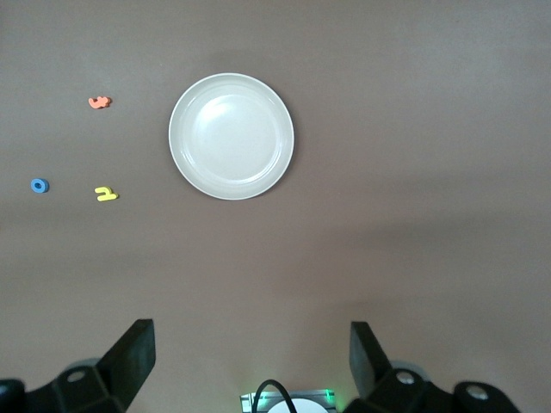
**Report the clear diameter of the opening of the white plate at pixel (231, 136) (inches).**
7.4

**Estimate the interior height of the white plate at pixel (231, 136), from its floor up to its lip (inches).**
0.7

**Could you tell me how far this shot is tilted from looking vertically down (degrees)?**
15

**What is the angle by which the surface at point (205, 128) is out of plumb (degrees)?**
88

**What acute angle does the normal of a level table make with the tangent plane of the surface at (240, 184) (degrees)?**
68

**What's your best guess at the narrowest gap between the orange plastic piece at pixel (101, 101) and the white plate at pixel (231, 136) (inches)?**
4.1

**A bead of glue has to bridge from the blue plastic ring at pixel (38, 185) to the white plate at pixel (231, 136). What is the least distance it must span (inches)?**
9.2

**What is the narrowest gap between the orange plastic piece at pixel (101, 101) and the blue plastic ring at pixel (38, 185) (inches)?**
6.1

